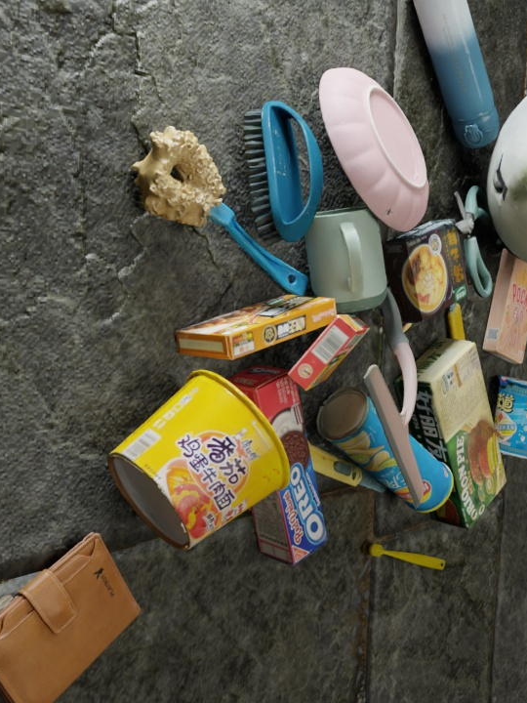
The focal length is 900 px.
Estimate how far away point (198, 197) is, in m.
0.85
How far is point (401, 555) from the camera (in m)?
1.18
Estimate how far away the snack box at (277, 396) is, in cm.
93.8
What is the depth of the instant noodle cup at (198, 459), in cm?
80.4
